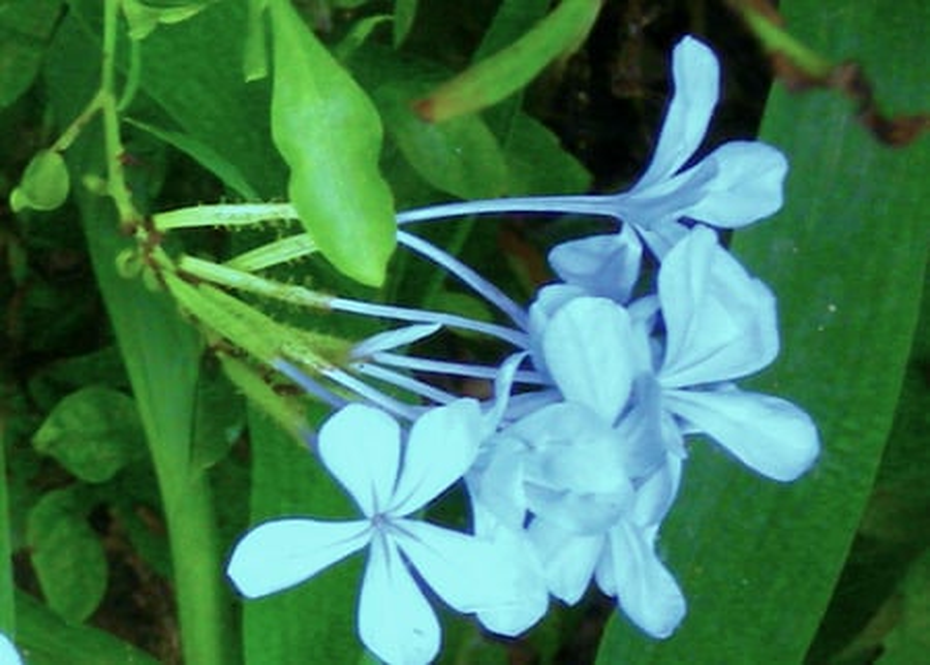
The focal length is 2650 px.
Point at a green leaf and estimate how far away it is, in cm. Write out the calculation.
Pixel: (443, 145)
Edge pixels: (375, 91), (503, 193)
Span in the image = sqrt((503 - 375)^2 + (193 - 91)^2) = 164 px
True span ≈ 1.8 cm
Depth = focal length * true span / span in the image = 2650 * 1.8 / 164 = 29.1 cm
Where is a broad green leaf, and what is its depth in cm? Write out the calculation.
Pixel: (67, 554)
Edge pixels: (54, 490), (79, 622)
Span in the image = sqrt((79 - 54)^2 + (622 - 490)^2) = 134 px
True span ≈ 1.7 cm
Depth = focal length * true span / span in the image = 2650 * 1.7 / 134 = 33.6 cm
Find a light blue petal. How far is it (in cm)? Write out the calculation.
Pixel: (753, 428)
Edge pixels: (666, 393), (817, 455)
Span in the image = sqrt((817 - 666)^2 + (455 - 393)^2) = 163 px
True span ≈ 1.6 cm
Depth = focal length * true span / span in the image = 2650 * 1.6 / 163 = 26.0 cm
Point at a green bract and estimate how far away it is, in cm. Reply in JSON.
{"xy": [42, 184], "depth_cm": 27.5}
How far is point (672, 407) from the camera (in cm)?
25.0
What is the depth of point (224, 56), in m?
0.311
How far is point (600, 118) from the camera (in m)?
0.390
